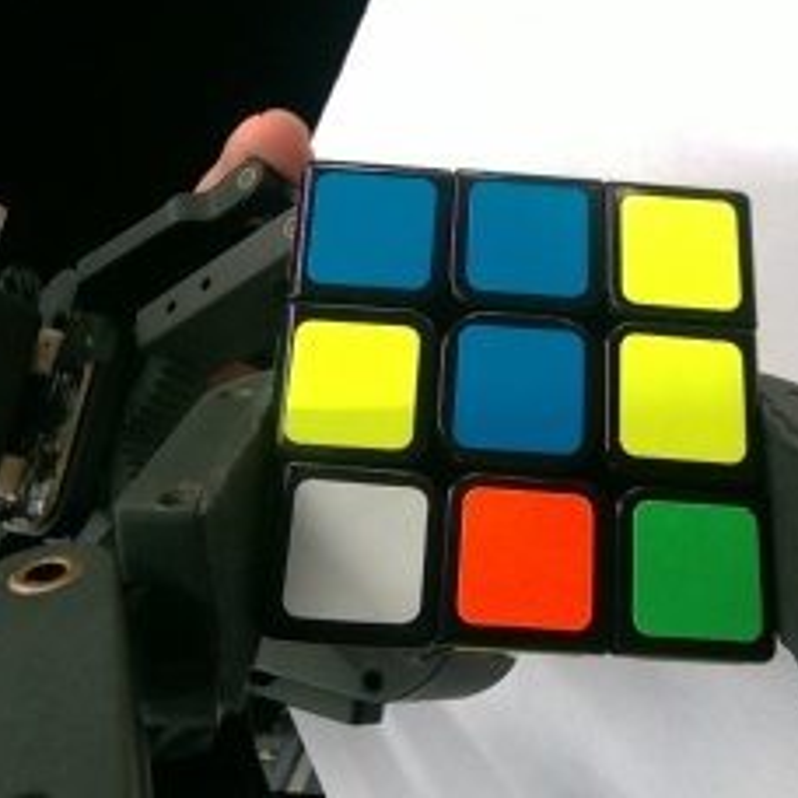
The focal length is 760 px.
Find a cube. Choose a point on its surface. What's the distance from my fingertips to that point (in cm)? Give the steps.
Where the fingertips would meet: at (502, 421), depth ≈ 11.2 cm
Cube: at (526, 407), depth ≈ 8.6 cm
Forward = object depth - fingertip depth = 8.6 - 11.2 = -2.6 cm
Right of the fingertips ≈ 0.1 cm
Down from the fingertips ≈ -0.3 cm
Straight-line distance = √(forward² + right² + down²) = √((-2.6)² + 0.1² + (-0.3)²) = 2.6 cm
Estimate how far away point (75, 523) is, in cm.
15.6
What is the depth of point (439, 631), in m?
0.08
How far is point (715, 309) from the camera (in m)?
0.09
